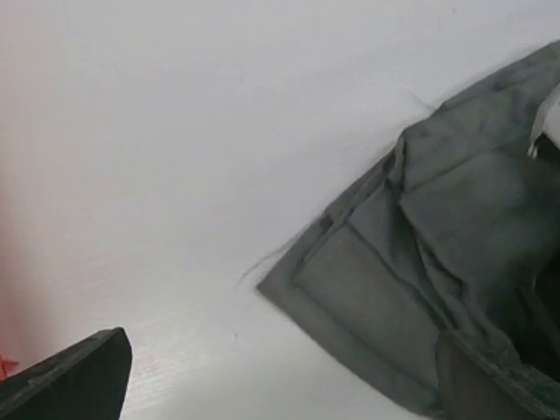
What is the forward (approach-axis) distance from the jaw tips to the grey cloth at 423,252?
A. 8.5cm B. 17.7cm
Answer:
B.
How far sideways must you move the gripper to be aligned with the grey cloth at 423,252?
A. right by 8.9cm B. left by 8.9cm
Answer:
A.
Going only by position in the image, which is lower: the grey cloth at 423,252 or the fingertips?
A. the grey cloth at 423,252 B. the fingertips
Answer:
B.
